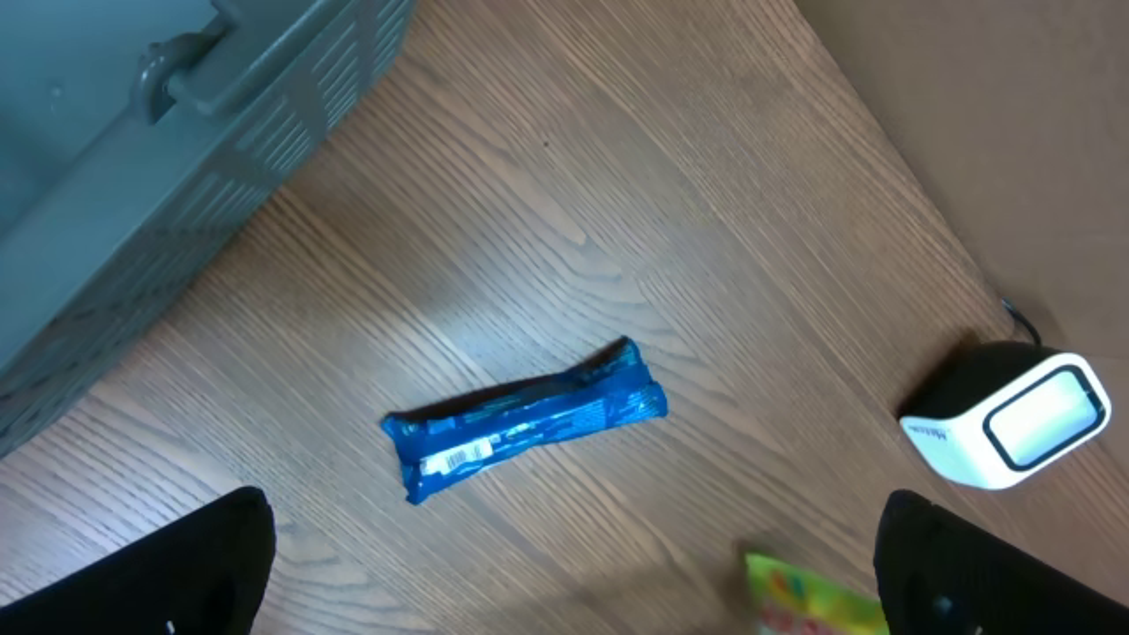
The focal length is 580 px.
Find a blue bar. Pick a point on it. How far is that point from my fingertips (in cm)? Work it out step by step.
Where the fingertips would meet: at (562, 521), depth ≈ 9.5 cm
Blue bar: at (524, 420), depth ≈ 38.8 cm
Ahead = object depth - fingertip depth = 38.8 - 9.5 = 29.3 cm
Right of the fingertips ≈ -2.8 cm
Down from the fingertips ≈ 3.5 cm
Total distance = sqrt(ahead^2 + right^2 + down^2) = sqrt(29.3^2 + (-2.8)^2 + 3.5^2) = 29.6 cm
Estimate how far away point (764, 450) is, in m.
0.483
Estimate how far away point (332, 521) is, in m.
0.392
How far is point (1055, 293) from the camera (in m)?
0.487
